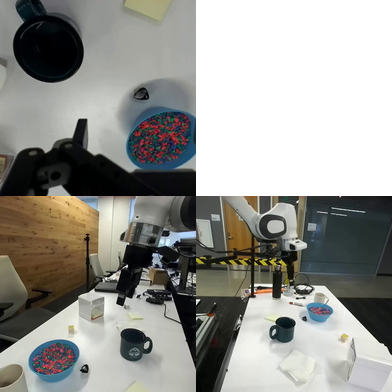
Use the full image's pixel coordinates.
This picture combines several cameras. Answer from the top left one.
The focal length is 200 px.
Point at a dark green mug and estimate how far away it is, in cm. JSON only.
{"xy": [49, 49], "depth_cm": 38.3}
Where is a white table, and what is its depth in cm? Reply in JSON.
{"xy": [98, 106], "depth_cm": 47.3}
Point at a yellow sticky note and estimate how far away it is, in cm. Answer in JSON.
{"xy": [148, 8], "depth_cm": 36.5}
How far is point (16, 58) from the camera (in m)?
0.309
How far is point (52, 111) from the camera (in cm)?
46.9
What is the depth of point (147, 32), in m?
0.395
